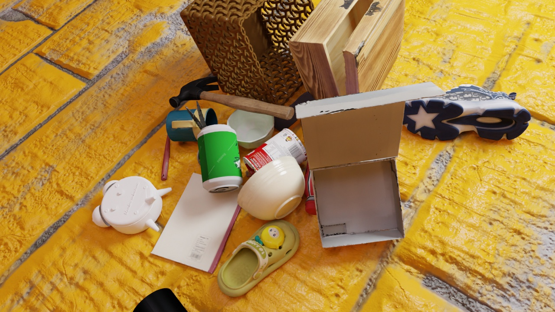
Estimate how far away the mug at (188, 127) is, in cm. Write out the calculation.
Edge pixels: (165, 126), (217, 123)
Physical size across the line of sight ≈ 12.8 cm
Size in pixels = √((217 - 165)² + (126 - 123)²) = 52 px
Focal length ≈ 400 px
Distance from the camera = focal length · physical size / size in pixels = 400 · 12.8 / 52 = 98.5 cm
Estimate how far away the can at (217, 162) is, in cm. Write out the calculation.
Edge pixels: (215, 124), (223, 192)
Physical size across the line of sight ≈ 15.2 cm
Size in pixels = √((223 - 215)² + (192 - 124)²) = 68 px
Distance from the camera = focal length · physical size / size in pixels = 400 · 15.2 / 68 = 89.4 cm
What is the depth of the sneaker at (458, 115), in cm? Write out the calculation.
Edge pixels: (403, 113), (529, 112)
Physical size across the line of sight ≈ 28.5 cm
Size in pixels = √((529 - 403)² + (113 - 112)²) = 126 px
Distance from the camera = focal length · physical size / size in pixels = 400 · 28.5 / 126 = 90.5 cm
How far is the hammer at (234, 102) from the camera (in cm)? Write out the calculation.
Edge pixels: (170, 98), (295, 112)
Physical size across the line of sight ≈ 30.1 cm
Size in pixels = √((295 - 170)² + (112 - 98)²) = 126 px
Distance from the camera = focal length · physical size / size in pixels = 400 · 30.1 / 126 = 95.6 cm
